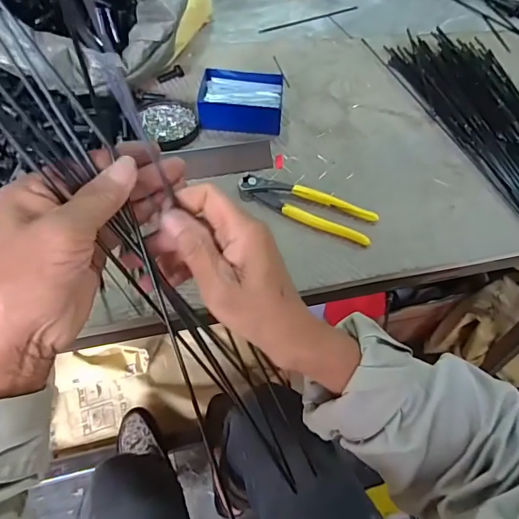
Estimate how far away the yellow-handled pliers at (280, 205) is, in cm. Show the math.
Edges: (239, 189), (369, 238)
Physical span across the line of sight ~ 16.2 cm
Span in pixels = sqrt((369 - 239)**2 + (238 - 189)**2) = 139 px
Focal length ~ 440 px
Depth = focal length * physical span / span in pixels = 440 * 16.2 / 139 = 51.3 cm
